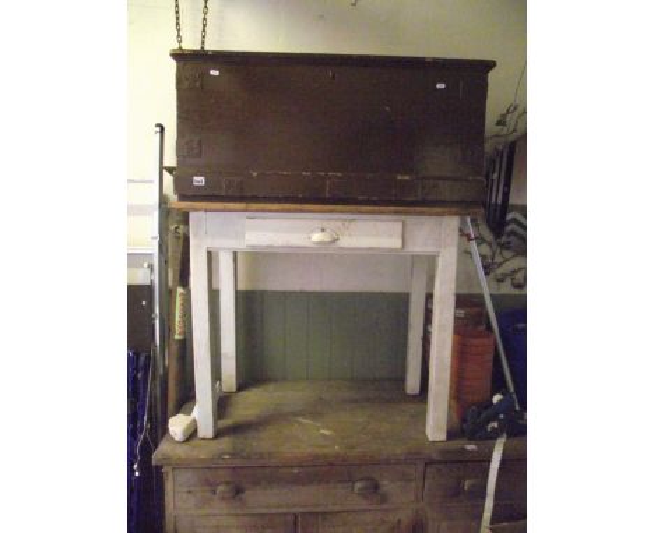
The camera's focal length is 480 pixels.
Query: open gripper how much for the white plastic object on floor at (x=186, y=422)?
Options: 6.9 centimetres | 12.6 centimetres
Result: 6.9 centimetres
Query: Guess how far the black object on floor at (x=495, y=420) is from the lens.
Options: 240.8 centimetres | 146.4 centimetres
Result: 146.4 centimetres
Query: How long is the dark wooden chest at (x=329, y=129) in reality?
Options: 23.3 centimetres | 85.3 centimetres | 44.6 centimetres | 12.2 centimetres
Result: 85.3 centimetres
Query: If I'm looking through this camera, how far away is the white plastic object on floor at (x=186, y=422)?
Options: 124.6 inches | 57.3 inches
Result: 57.3 inches
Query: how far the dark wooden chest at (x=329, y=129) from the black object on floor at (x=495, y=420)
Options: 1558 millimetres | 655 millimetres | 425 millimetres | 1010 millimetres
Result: 1010 millimetres
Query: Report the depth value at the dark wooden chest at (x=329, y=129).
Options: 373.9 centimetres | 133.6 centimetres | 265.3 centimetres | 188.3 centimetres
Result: 133.6 centimetres
